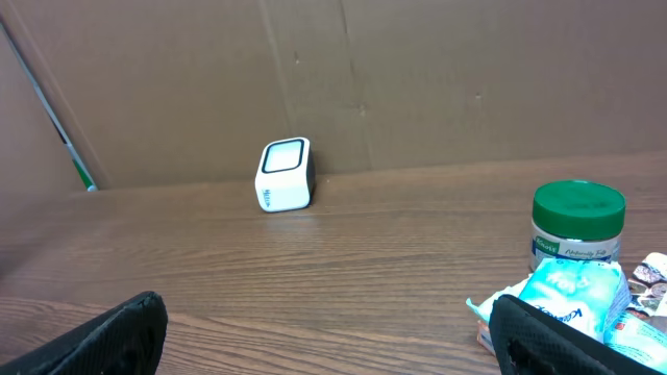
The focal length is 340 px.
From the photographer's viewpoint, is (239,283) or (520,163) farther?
(520,163)

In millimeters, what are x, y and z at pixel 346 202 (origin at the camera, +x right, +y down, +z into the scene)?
(26, 27, 551)

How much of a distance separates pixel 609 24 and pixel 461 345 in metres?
0.455

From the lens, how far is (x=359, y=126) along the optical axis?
0.614m

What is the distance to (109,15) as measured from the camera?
68.0cm

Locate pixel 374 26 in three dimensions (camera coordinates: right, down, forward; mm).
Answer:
(69, -250, 528)

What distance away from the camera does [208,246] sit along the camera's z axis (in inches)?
20.34

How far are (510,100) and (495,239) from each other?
0.244m

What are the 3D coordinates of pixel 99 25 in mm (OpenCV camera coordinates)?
(-483, -336, 700)

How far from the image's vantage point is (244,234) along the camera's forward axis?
52.7 centimetres

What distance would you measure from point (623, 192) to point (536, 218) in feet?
0.679

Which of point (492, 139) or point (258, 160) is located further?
point (258, 160)

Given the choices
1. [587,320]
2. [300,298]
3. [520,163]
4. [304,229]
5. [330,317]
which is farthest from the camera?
[520,163]

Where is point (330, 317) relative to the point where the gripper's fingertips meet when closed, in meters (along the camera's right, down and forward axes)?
(0.001, 0.097, 0.244)

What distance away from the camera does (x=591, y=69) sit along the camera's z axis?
1.521ft

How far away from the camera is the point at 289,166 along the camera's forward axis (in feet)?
1.850

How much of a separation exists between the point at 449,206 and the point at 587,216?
20.6 centimetres

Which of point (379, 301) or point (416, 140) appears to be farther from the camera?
point (416, 140)

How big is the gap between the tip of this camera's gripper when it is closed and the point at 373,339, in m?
0.236

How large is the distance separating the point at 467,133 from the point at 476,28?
6.28 inches

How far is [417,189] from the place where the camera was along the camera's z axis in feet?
1.771

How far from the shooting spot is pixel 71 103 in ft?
2.763

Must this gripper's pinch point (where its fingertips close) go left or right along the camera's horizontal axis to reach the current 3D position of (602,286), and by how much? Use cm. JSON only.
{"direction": "right", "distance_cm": 17.0}

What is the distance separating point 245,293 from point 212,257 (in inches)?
4.47

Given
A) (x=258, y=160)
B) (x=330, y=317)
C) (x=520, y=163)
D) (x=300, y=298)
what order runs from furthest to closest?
1. (x=258, y=160)
2. (x=520, y=163)
3. (x=300, y=298)
4. (x=330, y=317)

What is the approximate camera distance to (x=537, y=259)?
1.034 ft

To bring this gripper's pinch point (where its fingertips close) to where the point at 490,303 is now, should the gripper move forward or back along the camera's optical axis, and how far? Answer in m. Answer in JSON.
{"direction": "forward", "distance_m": 0.170}
